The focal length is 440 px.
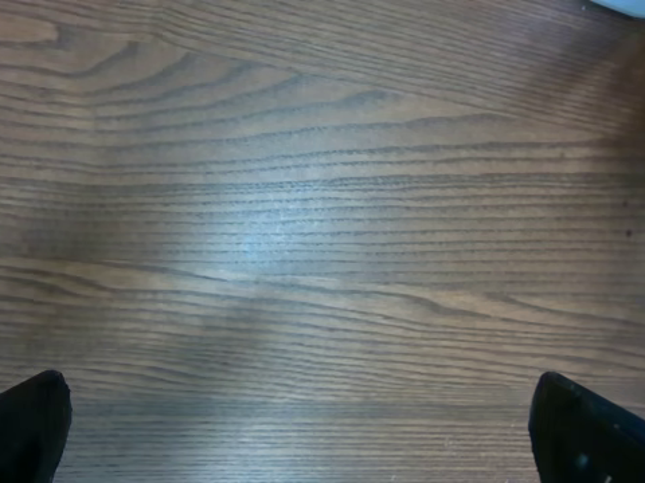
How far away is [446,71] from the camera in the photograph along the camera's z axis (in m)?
0.286

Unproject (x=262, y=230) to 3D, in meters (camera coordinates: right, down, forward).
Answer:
(-0.034, -0.007, 0.249)

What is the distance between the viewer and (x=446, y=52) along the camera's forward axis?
0.286m

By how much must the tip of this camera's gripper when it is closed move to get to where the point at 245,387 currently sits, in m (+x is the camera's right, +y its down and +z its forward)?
(-0.037, 0.048, 0.149)

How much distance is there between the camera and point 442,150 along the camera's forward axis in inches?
11.19

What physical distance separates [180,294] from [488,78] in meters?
0.240

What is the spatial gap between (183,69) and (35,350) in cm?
16.9

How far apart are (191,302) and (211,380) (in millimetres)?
45

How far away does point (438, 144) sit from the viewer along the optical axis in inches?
11.16

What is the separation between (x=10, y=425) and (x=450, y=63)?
0.968 feet

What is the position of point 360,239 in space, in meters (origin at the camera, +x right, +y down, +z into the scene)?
(0.023, -0.001, 0.266)

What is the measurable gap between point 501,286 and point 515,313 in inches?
0.83

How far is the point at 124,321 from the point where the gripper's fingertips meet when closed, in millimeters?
164

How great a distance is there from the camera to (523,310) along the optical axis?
0.985 ft

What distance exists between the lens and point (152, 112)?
0.760 ft

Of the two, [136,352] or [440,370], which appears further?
[440,370]

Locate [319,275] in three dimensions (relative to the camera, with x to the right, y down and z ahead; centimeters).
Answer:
(-0.2, 2.0, 25.8)

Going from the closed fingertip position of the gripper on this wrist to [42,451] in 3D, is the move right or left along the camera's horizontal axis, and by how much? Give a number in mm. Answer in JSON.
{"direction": "left", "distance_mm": 47}

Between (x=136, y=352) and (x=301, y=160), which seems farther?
(x=301, y=160)

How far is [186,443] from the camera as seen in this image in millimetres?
234

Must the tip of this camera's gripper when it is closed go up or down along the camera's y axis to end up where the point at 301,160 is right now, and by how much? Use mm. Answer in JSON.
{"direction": "up", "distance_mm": 82}

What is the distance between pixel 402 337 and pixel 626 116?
0.775 ft

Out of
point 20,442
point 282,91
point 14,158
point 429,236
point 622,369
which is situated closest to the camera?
point 20,442

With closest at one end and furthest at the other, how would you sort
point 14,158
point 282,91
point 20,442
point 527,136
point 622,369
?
point 20,442 → point 14,158 → point 282,91 → point 527,136 → point 622,369

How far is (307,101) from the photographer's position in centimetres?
25.8

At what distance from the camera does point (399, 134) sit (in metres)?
0.275

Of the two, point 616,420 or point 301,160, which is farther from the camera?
point 301,160
